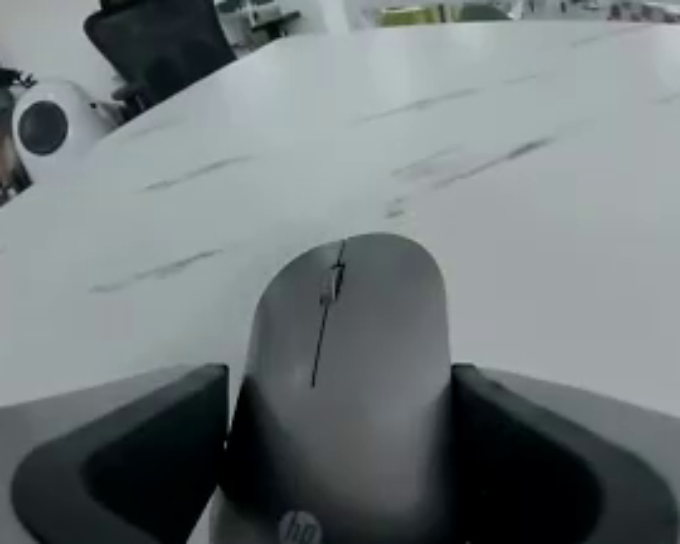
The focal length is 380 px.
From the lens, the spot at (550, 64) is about 29 centimetres away.
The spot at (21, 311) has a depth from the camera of 22 centimetres.
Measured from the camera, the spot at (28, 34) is 254 centimetres away.
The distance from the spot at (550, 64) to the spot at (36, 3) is 441 centimetres.
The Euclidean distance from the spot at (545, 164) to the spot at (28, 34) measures 442 centimetres.
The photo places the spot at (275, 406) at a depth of 10 centimetres.
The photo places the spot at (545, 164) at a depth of 20 centimetres.
